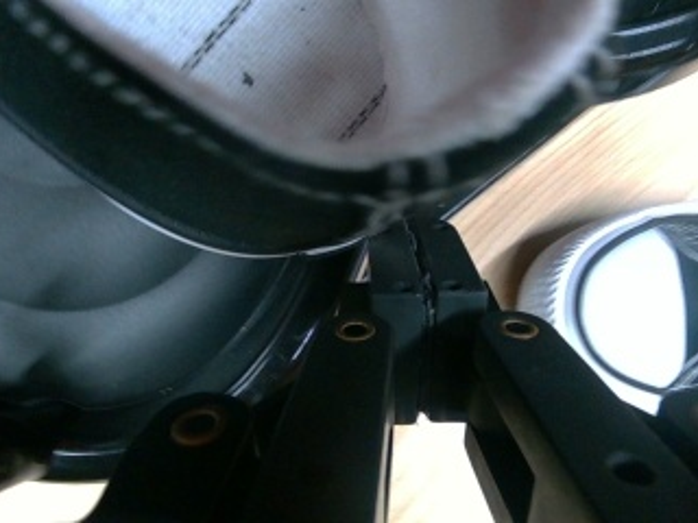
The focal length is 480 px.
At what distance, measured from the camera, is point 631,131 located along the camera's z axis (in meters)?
0.229

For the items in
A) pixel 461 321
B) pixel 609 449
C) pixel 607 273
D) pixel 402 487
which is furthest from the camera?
pixel 402 487

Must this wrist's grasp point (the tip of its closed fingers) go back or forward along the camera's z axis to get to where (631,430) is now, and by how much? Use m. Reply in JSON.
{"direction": "back", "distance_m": 0.059}

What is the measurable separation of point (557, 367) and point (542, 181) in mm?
181

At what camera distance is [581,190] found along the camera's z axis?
0.225 meters

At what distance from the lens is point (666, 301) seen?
7.30 inches

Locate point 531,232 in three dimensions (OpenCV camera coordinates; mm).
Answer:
(88, -14, 224)

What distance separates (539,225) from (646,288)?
5.6cm

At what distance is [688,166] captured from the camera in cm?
22.5

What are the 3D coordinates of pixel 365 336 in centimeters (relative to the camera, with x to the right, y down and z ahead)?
(0.3, 1.2, 7.7)

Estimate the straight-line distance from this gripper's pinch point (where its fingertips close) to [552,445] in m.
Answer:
0.062

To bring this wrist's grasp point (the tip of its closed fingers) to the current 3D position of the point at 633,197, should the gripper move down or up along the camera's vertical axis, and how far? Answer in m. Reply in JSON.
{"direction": "up", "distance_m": 0.039}

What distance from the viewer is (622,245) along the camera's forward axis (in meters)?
0.185

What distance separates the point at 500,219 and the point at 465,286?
0.148m

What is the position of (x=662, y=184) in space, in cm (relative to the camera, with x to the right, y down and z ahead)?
(15.5, -3.8, 22.5)

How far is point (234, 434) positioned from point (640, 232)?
188 millimetres

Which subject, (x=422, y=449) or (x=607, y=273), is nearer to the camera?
(x=607, y=273)

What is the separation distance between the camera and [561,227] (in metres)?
0.223

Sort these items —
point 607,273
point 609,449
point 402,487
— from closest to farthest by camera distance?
point 609,449 < point 607,273 < point 402,487

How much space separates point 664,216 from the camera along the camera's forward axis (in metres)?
0.190

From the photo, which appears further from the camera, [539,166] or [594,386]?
[539,166]

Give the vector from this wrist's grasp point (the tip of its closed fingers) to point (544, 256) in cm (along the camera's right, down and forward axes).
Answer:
(6.9, -1.0, 8.6)

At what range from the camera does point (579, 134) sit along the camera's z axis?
0.229 meters

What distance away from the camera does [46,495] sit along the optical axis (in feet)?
0.688

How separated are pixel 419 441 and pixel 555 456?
0.170 m

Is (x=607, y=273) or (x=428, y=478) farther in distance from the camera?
(x=428, y=478)

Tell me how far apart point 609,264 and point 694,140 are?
10.2cm
